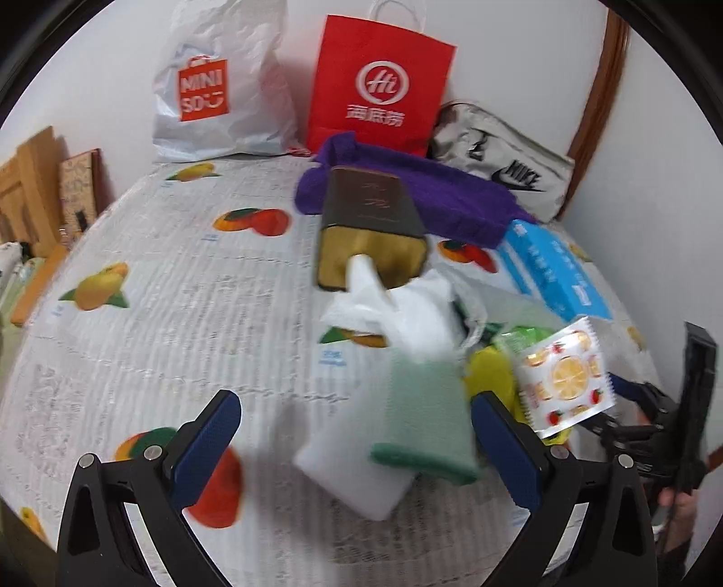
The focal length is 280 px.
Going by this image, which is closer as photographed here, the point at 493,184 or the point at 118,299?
the point at 118,299

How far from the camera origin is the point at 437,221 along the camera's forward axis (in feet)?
0.991

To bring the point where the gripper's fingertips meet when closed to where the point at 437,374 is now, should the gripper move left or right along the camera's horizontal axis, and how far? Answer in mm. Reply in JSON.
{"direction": "right", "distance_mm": 43}

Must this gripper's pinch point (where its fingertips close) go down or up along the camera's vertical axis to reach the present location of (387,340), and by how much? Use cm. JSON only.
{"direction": "up", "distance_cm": 2.0}

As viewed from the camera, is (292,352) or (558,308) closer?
(292,352)

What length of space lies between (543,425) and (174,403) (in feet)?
0.760

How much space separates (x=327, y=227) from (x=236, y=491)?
0.169 metres

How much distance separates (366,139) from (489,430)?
19.24 inches

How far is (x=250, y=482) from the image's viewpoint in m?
0.118

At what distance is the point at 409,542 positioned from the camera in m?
0.110

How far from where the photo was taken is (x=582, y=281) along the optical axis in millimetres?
225

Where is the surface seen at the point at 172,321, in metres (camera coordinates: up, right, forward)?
(-0.006, -0.133, 0.168)

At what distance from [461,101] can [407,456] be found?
57.3 cm

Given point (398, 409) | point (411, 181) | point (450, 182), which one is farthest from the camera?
point (450, 182)

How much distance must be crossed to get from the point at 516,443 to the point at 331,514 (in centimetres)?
9.9

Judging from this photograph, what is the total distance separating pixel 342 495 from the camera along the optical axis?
10.3 centimetres

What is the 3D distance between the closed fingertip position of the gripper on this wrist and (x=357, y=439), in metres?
0.027

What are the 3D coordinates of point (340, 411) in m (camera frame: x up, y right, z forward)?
(-0.046, -0.008, 0.125)

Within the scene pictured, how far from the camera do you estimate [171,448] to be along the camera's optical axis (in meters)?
0.064

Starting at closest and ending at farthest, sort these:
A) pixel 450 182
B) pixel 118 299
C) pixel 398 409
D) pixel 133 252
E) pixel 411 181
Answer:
pixel 398 409 < pixel 118 299 < pixel 133 252 < pixel 411 181 < pixel 450 182

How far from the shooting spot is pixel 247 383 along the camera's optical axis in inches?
6.10

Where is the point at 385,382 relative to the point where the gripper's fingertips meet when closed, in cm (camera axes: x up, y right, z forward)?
(0.2, 1.4, 0.1)

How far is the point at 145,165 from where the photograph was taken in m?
0.449

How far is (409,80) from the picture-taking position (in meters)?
0.339

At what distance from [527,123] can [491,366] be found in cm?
71.2

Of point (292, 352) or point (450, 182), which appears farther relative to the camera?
point (450, 182)

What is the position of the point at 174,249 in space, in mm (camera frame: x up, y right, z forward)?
(61, -172, 216)
